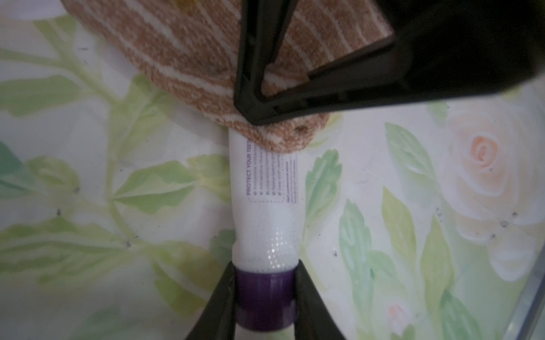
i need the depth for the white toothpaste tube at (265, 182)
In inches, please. 3.6 inches.
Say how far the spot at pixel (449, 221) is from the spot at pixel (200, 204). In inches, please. 6.5 inches.
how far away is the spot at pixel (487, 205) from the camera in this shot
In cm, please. 14.1 centimetres.
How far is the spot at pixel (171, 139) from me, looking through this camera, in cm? 10.1 centimetres.
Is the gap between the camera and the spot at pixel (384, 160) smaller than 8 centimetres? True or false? False.
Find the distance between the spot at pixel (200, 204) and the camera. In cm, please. 9.8 centimetres.
